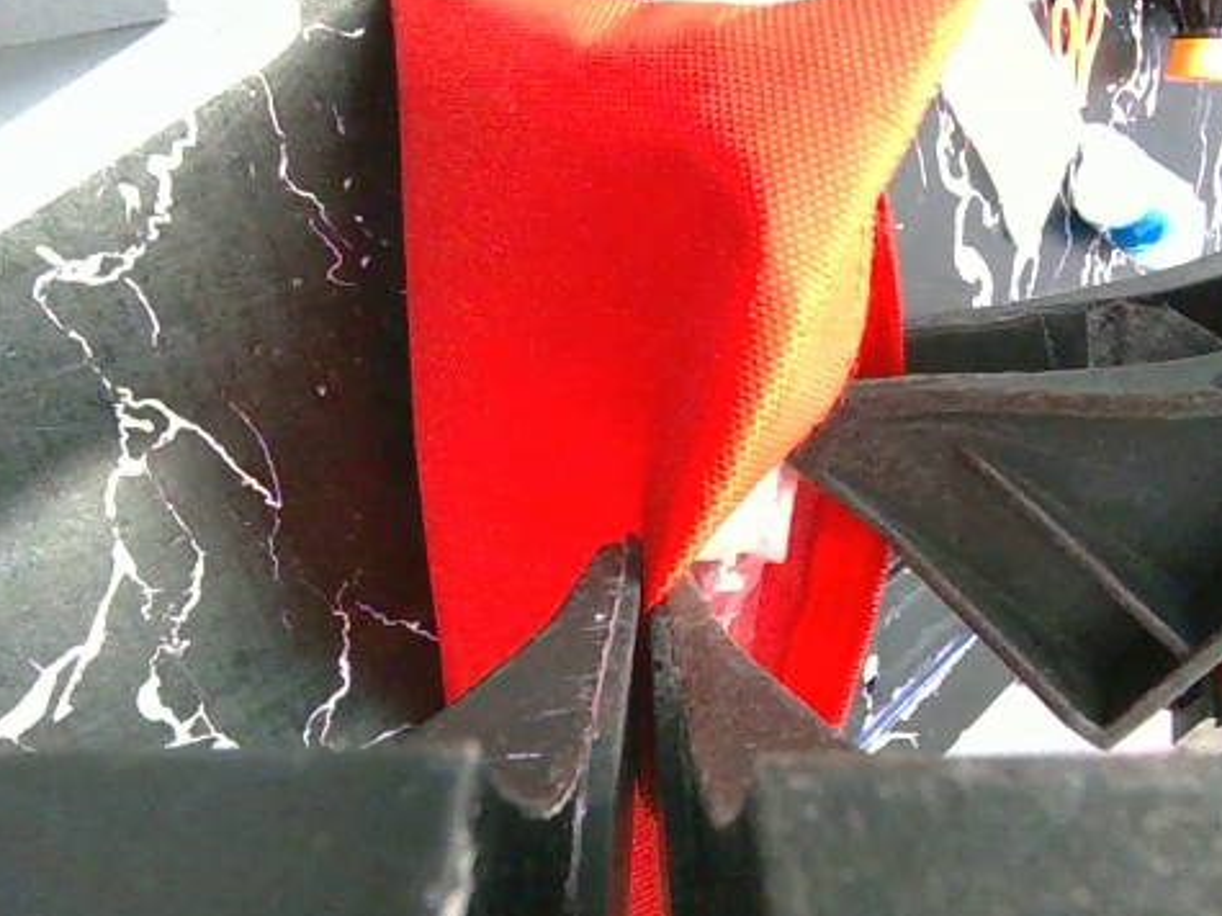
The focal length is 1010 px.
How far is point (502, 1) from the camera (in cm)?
16.7
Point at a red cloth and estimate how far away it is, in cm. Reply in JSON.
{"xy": [654, 279], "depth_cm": 13.5}
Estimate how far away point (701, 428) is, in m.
0.13
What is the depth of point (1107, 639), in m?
0.17
